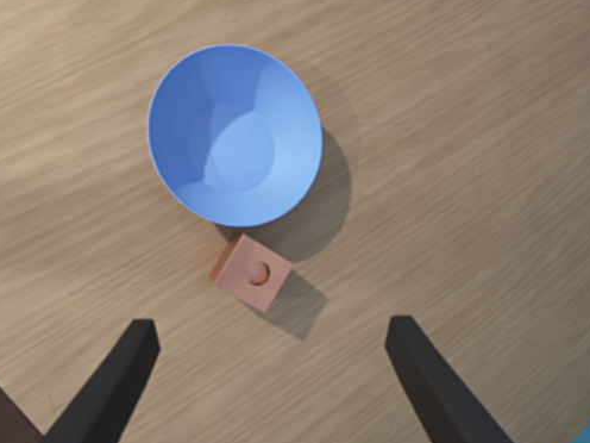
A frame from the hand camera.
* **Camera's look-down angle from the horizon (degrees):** 70°
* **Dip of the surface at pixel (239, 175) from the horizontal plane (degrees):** 0°
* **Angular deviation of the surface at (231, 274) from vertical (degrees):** 90°
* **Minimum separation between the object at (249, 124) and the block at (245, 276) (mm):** 7 millimetres
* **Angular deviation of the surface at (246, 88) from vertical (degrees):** 41°
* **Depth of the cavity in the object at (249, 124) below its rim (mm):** 49 millimetres
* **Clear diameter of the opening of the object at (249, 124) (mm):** 165 millimetres
